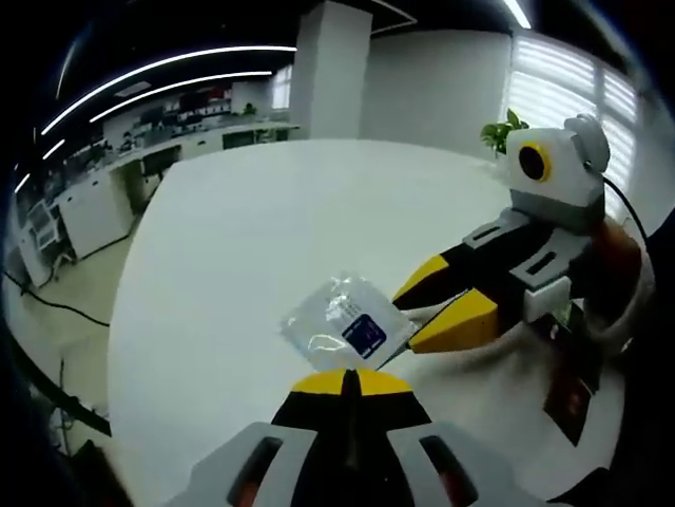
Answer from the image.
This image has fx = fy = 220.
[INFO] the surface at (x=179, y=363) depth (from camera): 4.2 inches
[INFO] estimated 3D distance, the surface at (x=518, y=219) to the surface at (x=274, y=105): 232.1 inches
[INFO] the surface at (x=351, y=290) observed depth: 5.9 inches
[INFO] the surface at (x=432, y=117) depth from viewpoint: 90.6 inches
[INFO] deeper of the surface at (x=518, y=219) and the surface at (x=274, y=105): the surface at (x=274, y=105)
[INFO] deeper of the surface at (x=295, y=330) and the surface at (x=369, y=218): the surface at (x=369, y=218)
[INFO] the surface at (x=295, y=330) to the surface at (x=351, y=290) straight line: 1.8 inches
